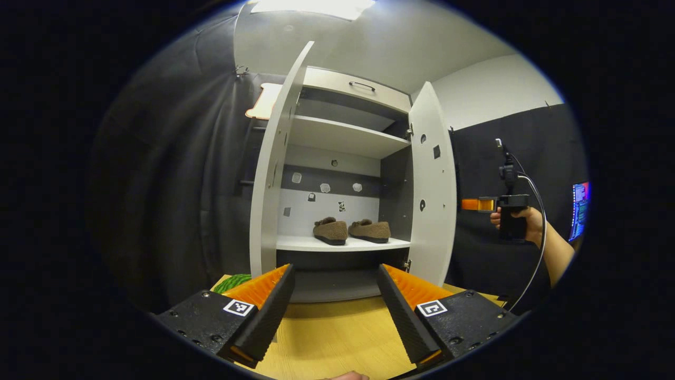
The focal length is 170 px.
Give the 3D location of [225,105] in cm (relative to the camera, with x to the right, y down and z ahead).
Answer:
(-62.3, -55.5, 66.3)

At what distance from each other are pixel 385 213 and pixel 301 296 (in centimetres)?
52.6

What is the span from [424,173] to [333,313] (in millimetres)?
620

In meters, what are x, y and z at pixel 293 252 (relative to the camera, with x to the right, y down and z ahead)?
(-0.194, 0.296, 0.680)

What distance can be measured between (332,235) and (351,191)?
333mm

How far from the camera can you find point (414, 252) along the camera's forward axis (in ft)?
1.59

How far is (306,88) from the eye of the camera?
1.701 feet

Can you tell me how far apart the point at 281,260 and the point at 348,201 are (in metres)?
0.44

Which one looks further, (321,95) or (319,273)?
(319,273)

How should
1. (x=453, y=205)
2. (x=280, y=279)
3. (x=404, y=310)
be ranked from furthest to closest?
(x=453, y=205) → (x=280, y=279) → (x=404, y=310)

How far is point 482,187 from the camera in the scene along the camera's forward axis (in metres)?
0.76

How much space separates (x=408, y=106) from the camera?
24.23 inches

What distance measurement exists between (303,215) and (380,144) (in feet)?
1.54

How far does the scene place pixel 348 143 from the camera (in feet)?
2.22

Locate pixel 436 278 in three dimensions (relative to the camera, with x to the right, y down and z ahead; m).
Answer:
(0.269, 0.266, 0.346)

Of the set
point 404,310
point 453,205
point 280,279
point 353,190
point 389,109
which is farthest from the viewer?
point 353,190

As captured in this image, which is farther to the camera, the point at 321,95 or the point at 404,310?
the point at 321,95

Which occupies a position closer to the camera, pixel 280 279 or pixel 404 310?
pixel 404 310

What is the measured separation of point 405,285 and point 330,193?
647 mm

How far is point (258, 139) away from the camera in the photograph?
73.5 centimetres

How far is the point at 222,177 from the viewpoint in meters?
0.67

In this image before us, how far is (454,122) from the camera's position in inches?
45.33

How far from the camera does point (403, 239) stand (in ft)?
1.95
